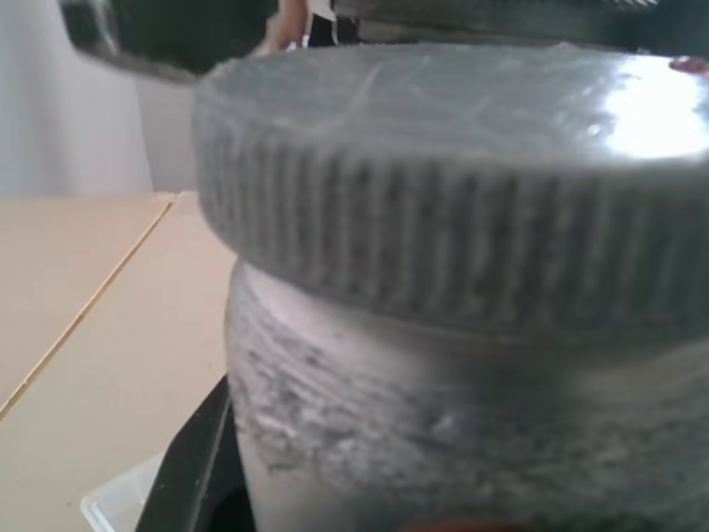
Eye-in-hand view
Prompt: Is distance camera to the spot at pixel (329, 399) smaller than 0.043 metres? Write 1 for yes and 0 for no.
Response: 0

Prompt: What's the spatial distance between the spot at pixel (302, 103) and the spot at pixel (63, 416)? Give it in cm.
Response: 34.7 centimetres

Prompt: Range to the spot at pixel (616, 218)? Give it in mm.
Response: 48 millimetres

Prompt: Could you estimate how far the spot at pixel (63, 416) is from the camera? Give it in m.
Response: 0.342 metres

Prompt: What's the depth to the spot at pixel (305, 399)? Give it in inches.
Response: 2.4 inches

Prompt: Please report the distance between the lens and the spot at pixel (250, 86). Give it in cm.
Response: 6.9 centimetres

